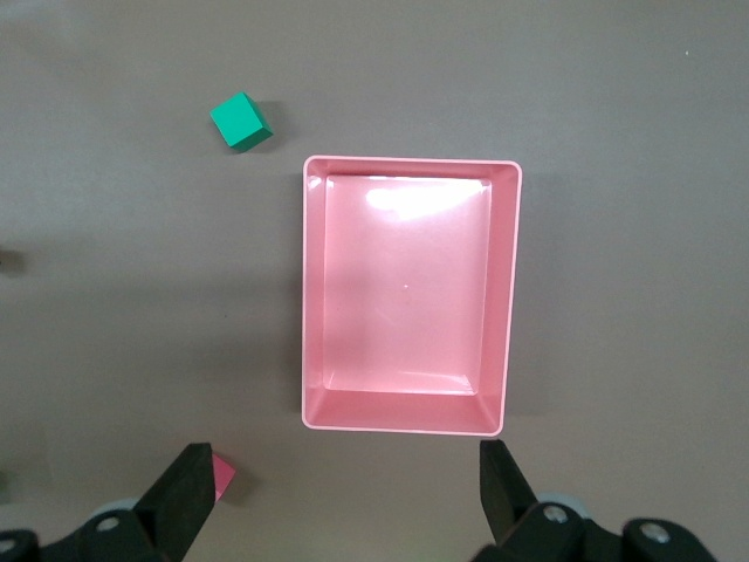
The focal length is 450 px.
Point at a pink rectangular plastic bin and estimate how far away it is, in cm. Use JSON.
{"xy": [412, 239], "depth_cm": 60.7}
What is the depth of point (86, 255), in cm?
62.5
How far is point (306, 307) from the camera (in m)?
0.535
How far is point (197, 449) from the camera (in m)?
0.143
